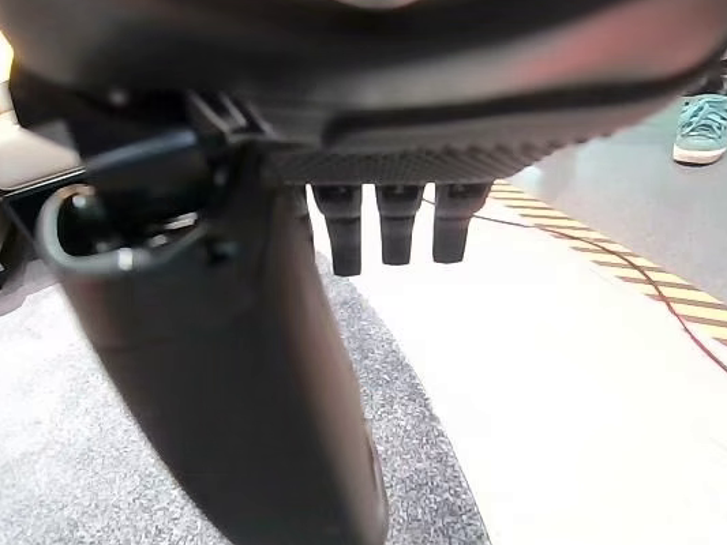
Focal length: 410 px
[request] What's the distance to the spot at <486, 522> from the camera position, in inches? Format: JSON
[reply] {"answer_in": 14.4}
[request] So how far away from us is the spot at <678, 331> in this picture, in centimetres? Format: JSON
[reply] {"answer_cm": 53.6}
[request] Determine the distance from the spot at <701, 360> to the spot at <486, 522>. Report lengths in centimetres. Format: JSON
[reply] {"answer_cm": 34.1}
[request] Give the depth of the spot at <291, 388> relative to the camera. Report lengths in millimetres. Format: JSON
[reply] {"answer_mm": 73}
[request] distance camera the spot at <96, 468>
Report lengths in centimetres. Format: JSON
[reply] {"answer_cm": 47.6}
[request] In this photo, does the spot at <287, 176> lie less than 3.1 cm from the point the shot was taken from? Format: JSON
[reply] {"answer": false}
